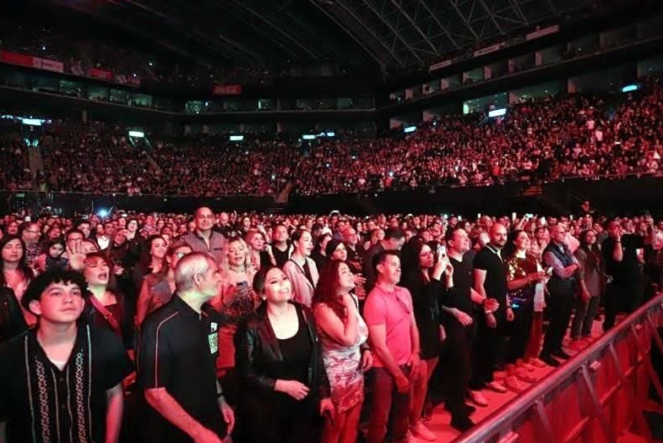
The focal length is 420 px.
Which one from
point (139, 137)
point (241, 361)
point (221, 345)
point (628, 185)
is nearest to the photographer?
point (241, 361)

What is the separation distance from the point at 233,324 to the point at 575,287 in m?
5.00

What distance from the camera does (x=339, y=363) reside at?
119 inches

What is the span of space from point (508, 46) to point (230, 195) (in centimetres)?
2033

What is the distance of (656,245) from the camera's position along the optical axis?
807 cm

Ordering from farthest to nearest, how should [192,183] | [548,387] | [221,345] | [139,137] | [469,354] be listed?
[139,137] > [192,183] > [469,354] > [221,345] > [548,387]

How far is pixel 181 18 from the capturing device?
31.8 meters

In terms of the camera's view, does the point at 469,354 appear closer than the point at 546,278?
Yes

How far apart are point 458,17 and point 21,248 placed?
98.9 feet

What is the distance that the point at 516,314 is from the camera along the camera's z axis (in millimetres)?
5375

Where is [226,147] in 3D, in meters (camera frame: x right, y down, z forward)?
(-9.20, -6.47, 36.84)

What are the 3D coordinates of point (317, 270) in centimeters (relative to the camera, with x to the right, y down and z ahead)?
(-18, 61, 524)

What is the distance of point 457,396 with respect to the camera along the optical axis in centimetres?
423

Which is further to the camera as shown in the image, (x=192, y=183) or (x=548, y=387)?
(x=192, y=183)

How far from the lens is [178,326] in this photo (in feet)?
7.17

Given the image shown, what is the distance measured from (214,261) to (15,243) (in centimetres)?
285

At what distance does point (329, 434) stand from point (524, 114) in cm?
2454

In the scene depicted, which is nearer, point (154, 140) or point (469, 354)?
point (469, 354)

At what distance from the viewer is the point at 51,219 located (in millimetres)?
12853

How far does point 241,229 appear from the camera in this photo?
10.1 metres

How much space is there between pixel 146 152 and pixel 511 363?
34993 mm

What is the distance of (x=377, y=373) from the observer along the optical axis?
3.38 metres

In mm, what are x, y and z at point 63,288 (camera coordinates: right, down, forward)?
(-1281, 321, 2003)
